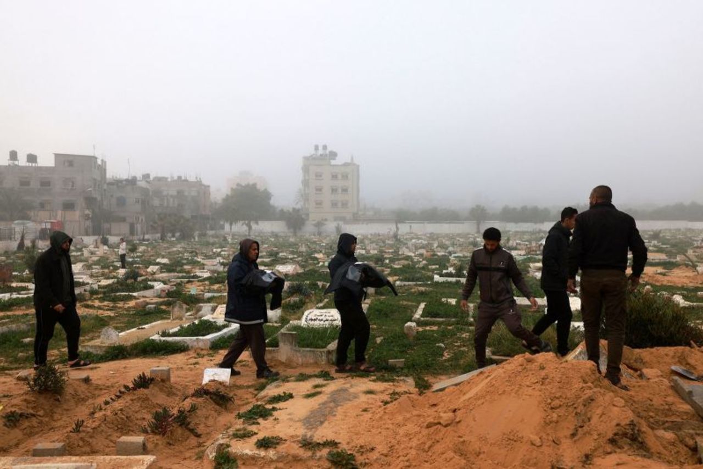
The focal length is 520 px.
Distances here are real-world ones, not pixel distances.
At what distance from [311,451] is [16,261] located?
27306 millimetres

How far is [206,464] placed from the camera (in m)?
3.97

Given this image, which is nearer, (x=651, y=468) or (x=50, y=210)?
(x=651, y=468)

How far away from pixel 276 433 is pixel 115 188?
209 ft

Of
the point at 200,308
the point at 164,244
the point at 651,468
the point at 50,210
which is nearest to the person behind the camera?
the point at 651,468

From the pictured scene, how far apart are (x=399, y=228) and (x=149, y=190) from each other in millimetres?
34963

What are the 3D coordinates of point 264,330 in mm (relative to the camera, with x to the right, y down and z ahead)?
(-1632, 1808, 9773)

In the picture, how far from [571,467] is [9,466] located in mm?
3794

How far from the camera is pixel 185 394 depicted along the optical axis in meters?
5.72

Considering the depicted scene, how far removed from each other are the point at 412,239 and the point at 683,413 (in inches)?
1929

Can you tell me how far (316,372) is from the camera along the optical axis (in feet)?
21.2

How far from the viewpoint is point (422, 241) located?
46.7 meters

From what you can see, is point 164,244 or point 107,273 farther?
point 164,244

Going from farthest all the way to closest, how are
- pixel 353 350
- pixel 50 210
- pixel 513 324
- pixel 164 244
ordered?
pixel 50 210
pixel 164 244
pixel 353 350
pixel 513 324

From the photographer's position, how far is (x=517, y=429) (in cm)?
365

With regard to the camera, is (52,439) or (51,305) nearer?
(52,439)

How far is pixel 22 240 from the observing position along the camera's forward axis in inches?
1291

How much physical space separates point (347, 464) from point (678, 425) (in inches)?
97.5

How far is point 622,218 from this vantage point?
486 centimetres

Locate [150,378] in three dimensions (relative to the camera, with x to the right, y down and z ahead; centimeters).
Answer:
(-215, 154, 554)

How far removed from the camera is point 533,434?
3578 millimetres

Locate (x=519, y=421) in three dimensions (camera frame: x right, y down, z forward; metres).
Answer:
(1.21, 1.34, 3.71)

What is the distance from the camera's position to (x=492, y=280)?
5.75 meters
